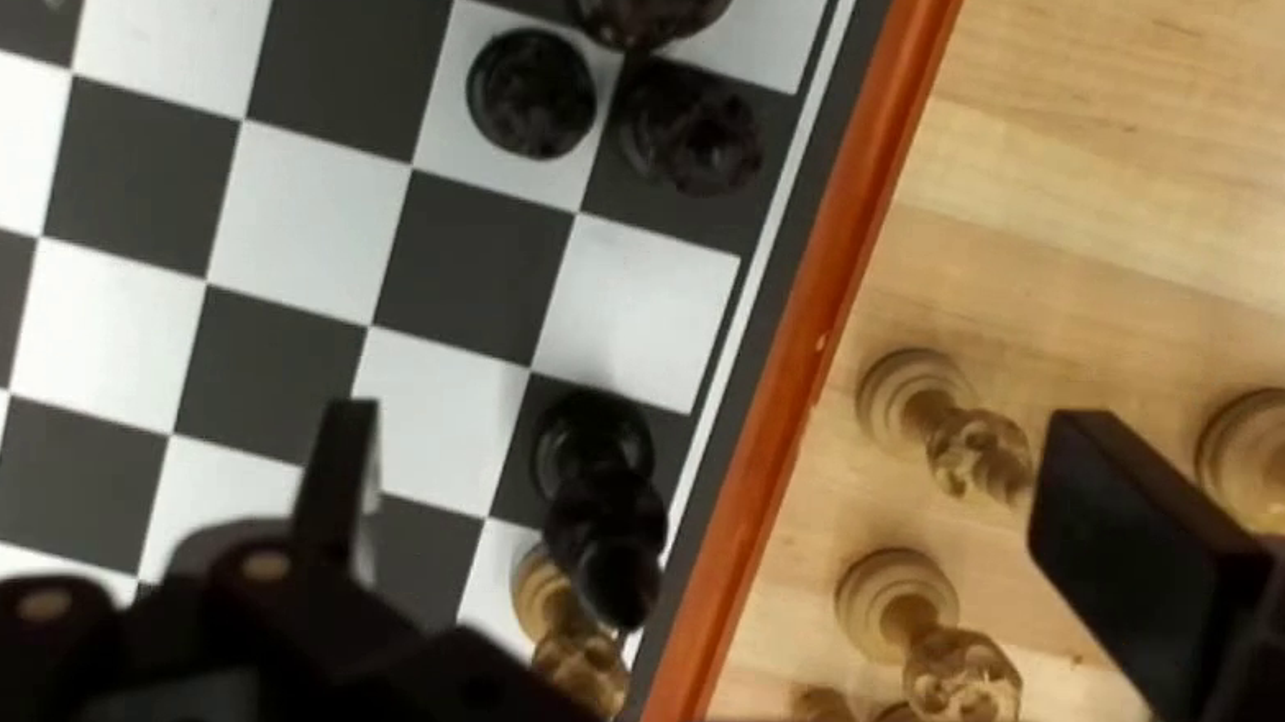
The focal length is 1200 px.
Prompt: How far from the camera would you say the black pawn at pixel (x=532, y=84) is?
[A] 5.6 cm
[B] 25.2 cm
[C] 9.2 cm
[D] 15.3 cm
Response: B

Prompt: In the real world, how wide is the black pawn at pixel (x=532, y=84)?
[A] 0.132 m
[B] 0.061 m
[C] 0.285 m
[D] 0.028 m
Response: D

